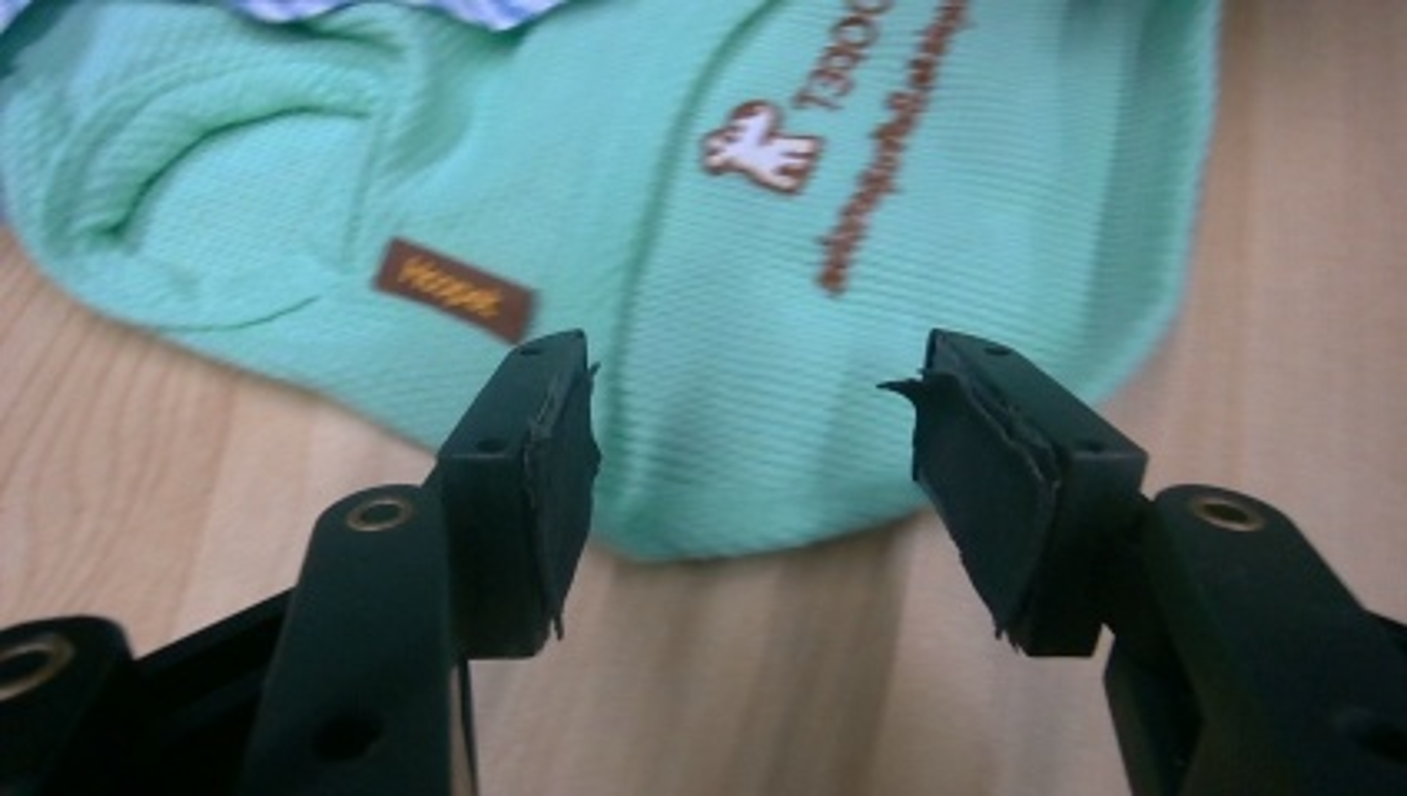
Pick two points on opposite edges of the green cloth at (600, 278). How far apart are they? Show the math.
Actual size ≈ 19.8 cm
Edges: (51, 278), (1183, 278)
Size in the image = 1183 - 51 = 1132 px
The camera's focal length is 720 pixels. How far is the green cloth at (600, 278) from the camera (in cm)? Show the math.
Distance from the camera = focal length · actual size / size in the image = 720 · 19.8 / 1132 = 12.6 cm
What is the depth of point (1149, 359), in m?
0.13
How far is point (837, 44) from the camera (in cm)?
14.3
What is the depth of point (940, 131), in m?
0.14
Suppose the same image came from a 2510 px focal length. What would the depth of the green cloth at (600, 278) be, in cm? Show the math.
Distance from the camera = focal length · actual size / size in the image = 2510 · 19.8 / 1132 = 43.9 cm
